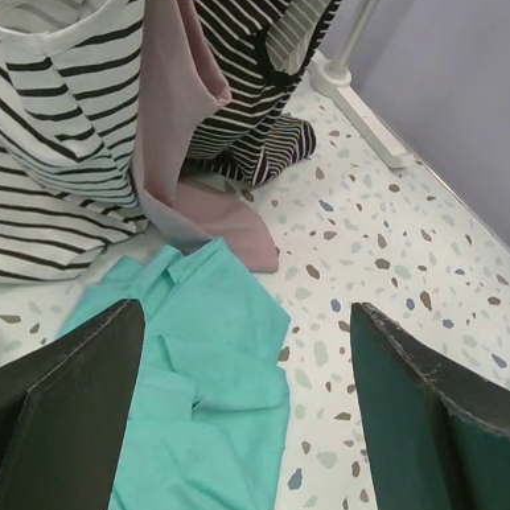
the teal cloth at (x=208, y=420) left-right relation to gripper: Left.
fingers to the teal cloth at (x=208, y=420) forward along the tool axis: 85 mm.
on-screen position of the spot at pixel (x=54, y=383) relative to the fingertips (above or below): Below.
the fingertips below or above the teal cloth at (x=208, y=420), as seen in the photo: Above.
